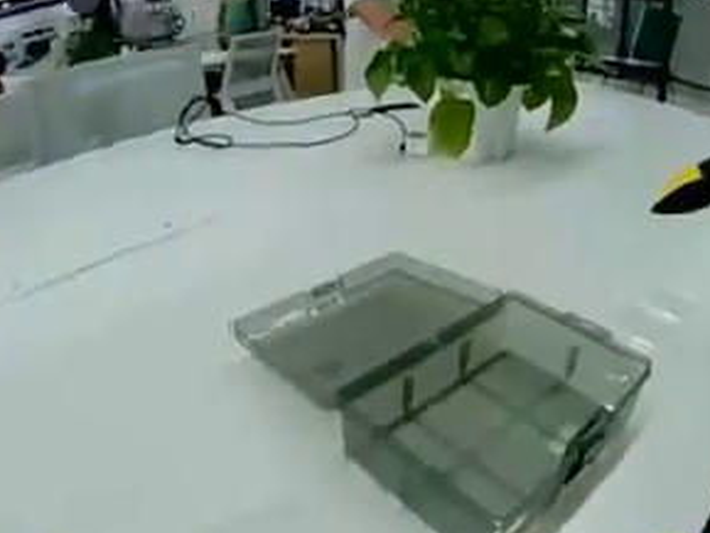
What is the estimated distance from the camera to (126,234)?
1.914ft

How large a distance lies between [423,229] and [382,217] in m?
0.06

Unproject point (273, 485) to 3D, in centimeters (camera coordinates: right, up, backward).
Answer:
(-4.5, -12.0, -26.5)

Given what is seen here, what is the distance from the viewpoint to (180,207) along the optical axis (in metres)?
0.65

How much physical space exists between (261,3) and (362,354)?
398.5 centimetres

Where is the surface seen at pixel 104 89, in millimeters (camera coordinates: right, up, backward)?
(-581, 427, -1065)

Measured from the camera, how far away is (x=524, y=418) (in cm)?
30.4

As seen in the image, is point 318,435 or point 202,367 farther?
point 202,367

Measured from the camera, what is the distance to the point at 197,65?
119.4 centimetres

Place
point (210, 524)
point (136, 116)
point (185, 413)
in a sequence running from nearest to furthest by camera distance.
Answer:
point (210, 524) → point (185, 413) → point (136, 116)

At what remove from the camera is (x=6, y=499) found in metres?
0.24

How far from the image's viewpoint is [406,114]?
110.6 cm

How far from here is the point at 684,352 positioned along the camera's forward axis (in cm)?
35.6

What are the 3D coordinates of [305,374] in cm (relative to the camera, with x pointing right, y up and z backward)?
(-3.0, -6.5, -30.8)

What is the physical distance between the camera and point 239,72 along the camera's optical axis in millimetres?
2915

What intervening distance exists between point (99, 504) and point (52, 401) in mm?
114

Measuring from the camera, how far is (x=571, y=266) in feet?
1.58

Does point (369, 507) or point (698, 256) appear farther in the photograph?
point (698, 256)

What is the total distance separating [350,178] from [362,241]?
0.704 ft

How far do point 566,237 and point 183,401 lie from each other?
1.414ft

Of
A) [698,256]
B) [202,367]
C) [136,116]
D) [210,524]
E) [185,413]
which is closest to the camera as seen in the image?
[210,524]

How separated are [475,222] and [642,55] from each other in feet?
5.89

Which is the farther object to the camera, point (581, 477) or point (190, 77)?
point (190, 77)
